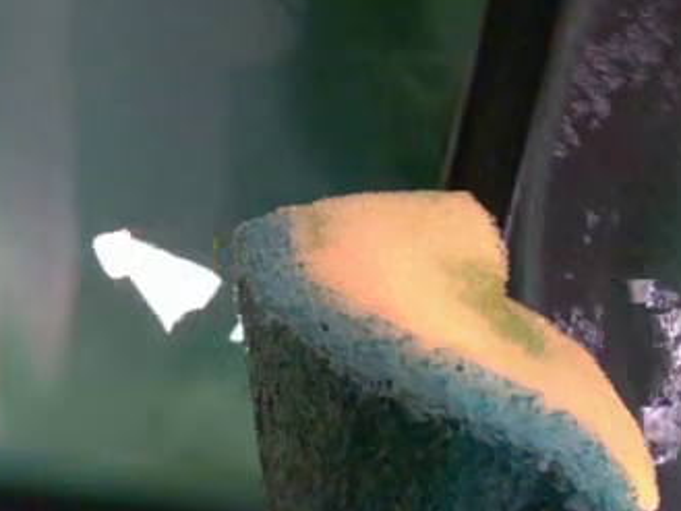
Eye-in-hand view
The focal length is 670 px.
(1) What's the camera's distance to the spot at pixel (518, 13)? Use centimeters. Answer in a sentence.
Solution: Relative to the camera, the spot at pixel (518, 13) sits at a depth of 15 cm.
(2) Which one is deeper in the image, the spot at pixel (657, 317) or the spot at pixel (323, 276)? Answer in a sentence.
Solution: Ranking the spot at pixel (323, 276) and the spot at pixel (657, 317) by depth, the farther comes out as the spot at pixel (657, 317).
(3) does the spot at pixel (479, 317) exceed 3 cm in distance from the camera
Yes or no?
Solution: Yes.
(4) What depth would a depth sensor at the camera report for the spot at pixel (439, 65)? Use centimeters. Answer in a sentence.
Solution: From where the picture was taken, the spot at pixel (439, 65) is about 16 cm away.
